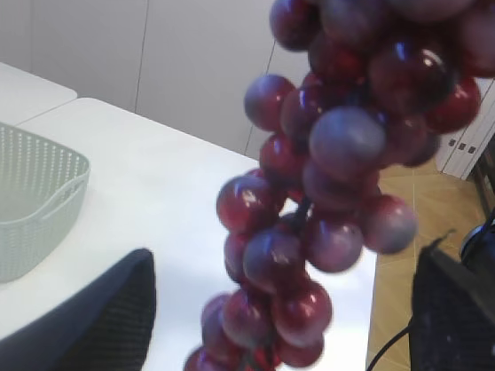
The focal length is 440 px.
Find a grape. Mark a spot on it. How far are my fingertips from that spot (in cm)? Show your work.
Where the fingertips would meet: at (285, 277), depth ≈ 12.0 cm
Grape: at (268, 91), depth ≈ 12.6 cm
Forward = object depth − fingertip depth = 12.6 − 12.0 = 0.6 cm
Right of the fingertips ≈ -0.5 cm
Down from the fingertips ≈ -5.2 cm
Straight-line distance = √(forward² + right² + down²) = √(0.6² + (-0.5)² + (-5.2)²) = 5.3 cm
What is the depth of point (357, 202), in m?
0.114
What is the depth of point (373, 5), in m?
0.094
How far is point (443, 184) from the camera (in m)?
2.977
